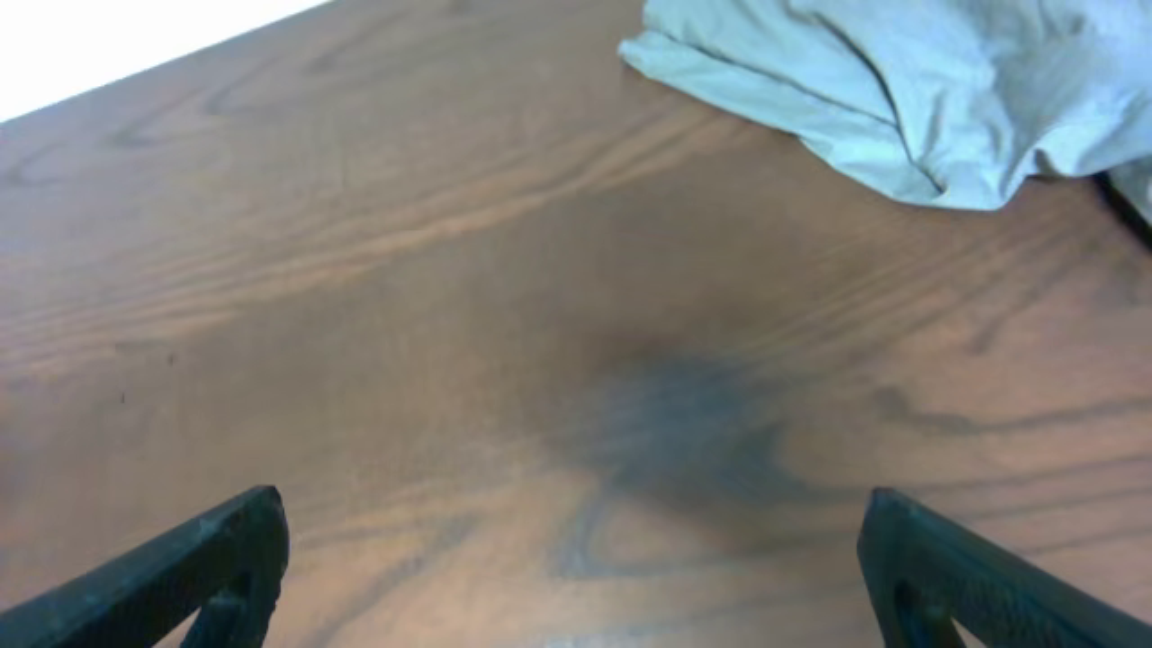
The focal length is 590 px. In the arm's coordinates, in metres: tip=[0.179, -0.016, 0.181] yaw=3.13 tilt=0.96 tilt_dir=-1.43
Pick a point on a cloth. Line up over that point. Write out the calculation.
Cloth: pixel (954, 98)
Spot straight below the gripper: (666, 610)
Error right in the picture ≈ 0.193 m
Error up in the picture ≈ 0.271 m
Picture right, in the arm's axes = (cos(yaw), sin(yaw)) = (cos(3.13), sin(3.13)) = (-1.000, 0.012)
Picture up, in the arm's axes = (-sin(yaw), cos(yaw)) = (-0.012, -1.000)
Move = error right · picture right + error up · picture up = 0.193 · (-1.000, 0.012) + 0.271 · (-0.012, -1.000) = (-0.196, -0.269) m
New position = tip + move = (0.179, -0.016) + (-0.196, -0.269) = (-0.017, -0.285) m
Length of the move = √((-0.196)² + (-0.269)²) = 0.333 m
Lined up to begin with (within 0.02 m)? 0.333 ≥ 0.02, so no
